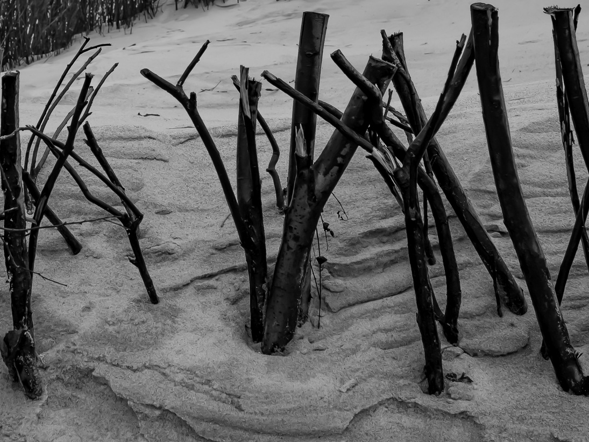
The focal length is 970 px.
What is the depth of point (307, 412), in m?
2.056
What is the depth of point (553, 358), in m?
2.106
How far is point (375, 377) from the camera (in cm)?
214.8
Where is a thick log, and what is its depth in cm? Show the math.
Pixel: (519, 204)
Edge pixels: (472, 6), (568, 390)
Apparent span = √((568 - 472)² + (390 - 6)²) = 396 px
Real span ≈ 85.0 cm
Distance from the camera = focal length × real span / apparent span = 970 × 85.0 / 396 = 208.2 cm
